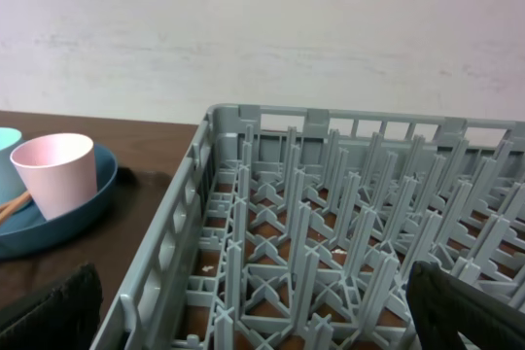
<question>In the direction the gripper is pointing, how far off is the blue plate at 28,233, in mm? Just the number.</question>
<answer>161</answer>
<question>In the direction the gripper is pointing, how far off is the cup at 41,157, in mm? Just the number.</question>
<answer>245</answer>
<question>Estimate how far the cup at 41,157 sits to the left or right of the gripper tips. [mm]</question>
<answer>left 226</answer>
